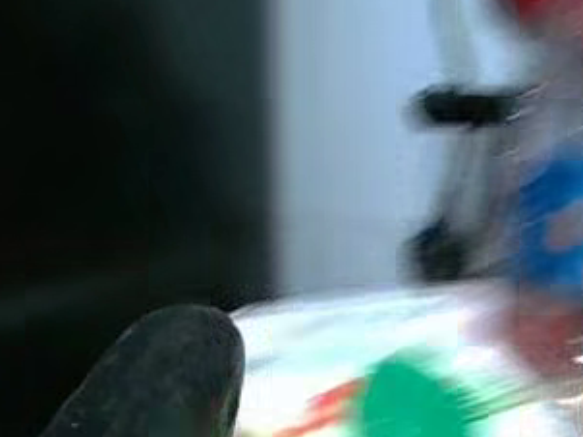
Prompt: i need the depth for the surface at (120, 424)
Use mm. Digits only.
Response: 69

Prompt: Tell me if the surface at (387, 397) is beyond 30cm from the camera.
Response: no

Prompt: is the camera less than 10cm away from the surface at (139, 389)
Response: yes

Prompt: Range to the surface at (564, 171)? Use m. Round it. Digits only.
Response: 0.18

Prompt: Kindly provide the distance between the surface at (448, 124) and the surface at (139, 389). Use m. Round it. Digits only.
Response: 0.46

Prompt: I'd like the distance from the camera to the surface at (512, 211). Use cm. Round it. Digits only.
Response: 19

